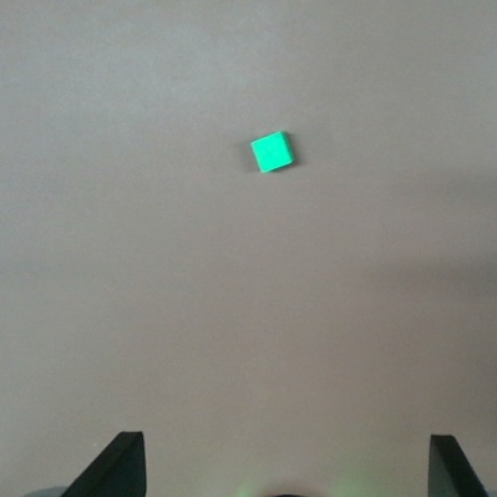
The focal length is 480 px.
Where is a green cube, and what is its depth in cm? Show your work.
Position in the image: (272, 150)
Edge pixels: (255, 157), (289, 146)
Size in pixels = √((289 - 255)² + (157 - 146)²) = 36 px
True size ≈ 4.0 cm
Depth = focal length · true size / size in pixels = 480 · 4.0 / 36 = 53.3 cm
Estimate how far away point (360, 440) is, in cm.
66.0
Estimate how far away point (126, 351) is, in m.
0.63
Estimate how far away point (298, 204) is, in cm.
56.3
